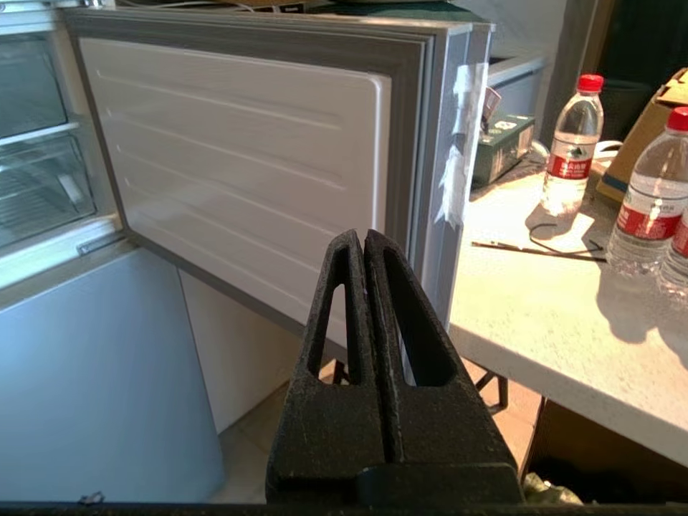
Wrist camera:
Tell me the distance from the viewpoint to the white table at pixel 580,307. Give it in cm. ~56.5 centimetres
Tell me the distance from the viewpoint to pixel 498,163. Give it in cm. ~83.9 centimetres
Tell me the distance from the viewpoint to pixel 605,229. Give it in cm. ~71.5 centimetres
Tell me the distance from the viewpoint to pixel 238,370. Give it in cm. ~123.9 centimetres
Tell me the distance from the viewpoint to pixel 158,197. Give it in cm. ~65.7 centimetres
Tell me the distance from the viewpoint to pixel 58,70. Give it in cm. ~68.8 centimetres
